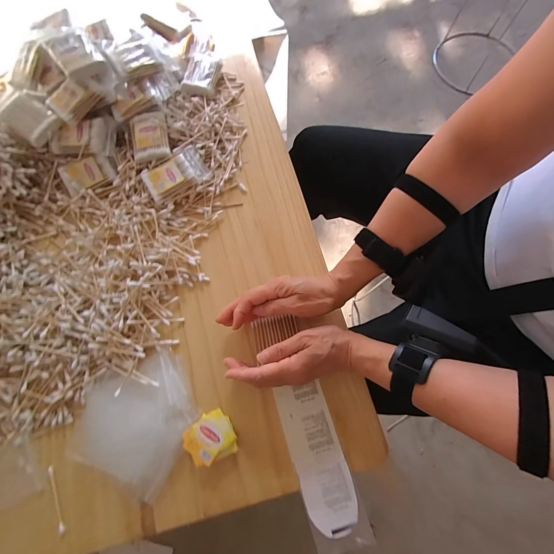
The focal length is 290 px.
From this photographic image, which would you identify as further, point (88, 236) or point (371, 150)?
point (371, 150)

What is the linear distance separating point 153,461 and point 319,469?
0.642 feet

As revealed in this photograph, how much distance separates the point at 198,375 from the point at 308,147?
1.456ft

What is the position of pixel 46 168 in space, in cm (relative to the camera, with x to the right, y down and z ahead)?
(-35.1, -16.5, 43.3)

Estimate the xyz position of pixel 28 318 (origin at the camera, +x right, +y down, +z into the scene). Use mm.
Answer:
(-316, 53, 362)

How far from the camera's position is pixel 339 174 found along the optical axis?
0.56 meters

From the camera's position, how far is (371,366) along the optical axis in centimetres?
30.0

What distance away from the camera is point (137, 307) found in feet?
1.25

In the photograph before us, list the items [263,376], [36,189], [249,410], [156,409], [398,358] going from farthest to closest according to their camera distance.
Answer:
1. [36,189]
2. [249,410]
3. [156,409]
4. [263,376]
5. [398,358]

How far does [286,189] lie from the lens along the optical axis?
45.7 centimetres

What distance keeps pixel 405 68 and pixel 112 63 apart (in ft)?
3.74

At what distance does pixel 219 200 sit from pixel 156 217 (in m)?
0.10

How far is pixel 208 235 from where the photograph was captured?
42.9 cm

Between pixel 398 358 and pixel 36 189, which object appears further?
pixel 36 189

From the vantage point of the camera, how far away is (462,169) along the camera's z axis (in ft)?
0.86

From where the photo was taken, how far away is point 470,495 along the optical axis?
75.0 centimetres

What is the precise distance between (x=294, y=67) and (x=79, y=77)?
38.73 inches

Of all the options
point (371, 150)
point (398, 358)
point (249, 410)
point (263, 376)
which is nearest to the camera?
point (398, 358)

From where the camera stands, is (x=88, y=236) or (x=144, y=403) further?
(x=88, y=236)

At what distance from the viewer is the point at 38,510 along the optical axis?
0.33 m

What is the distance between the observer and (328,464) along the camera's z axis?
0.34 m

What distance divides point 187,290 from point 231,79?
0.38 m

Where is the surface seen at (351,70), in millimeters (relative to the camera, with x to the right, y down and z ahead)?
(293, -809, 1116)
